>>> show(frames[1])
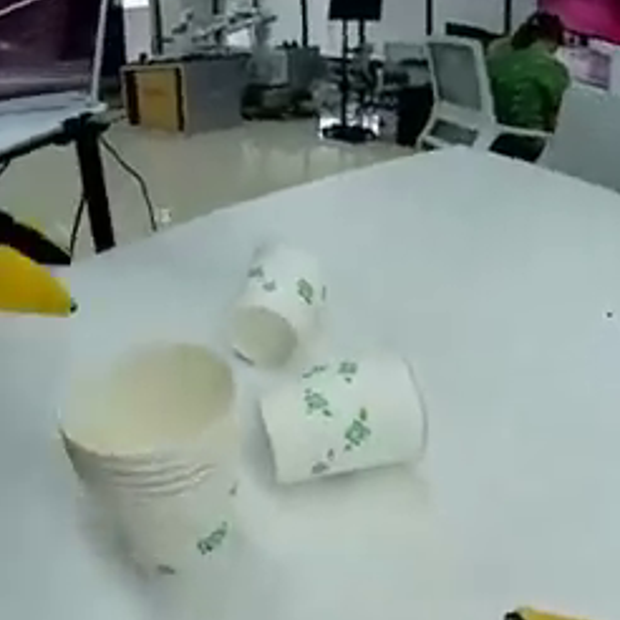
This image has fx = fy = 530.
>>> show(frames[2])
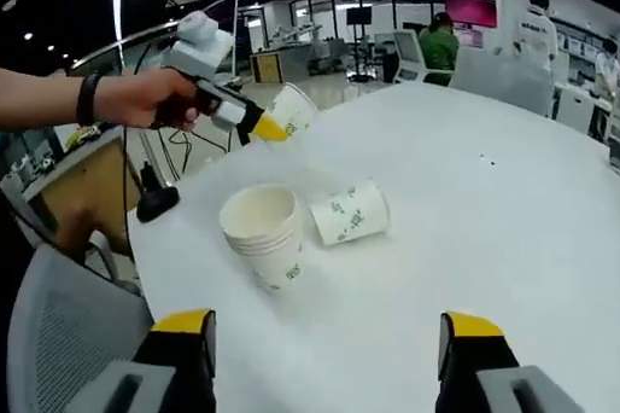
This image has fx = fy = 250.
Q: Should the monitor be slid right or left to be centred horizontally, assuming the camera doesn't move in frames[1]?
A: right
